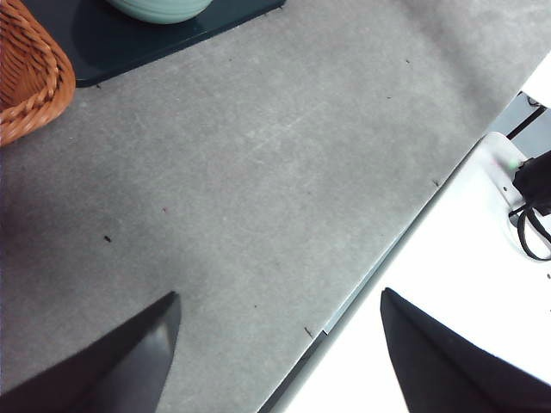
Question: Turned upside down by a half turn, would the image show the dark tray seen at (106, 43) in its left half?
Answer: no

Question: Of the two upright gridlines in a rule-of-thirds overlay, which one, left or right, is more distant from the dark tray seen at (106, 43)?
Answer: right

